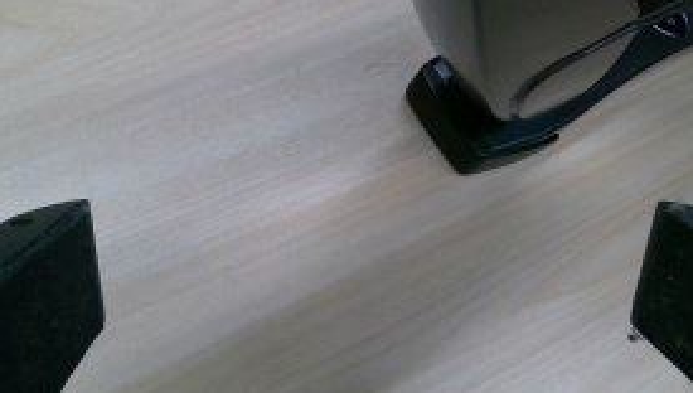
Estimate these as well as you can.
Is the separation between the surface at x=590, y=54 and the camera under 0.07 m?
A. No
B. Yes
A

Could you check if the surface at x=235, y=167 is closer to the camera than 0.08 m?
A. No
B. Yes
A

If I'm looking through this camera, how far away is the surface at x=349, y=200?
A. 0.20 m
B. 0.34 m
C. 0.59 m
A

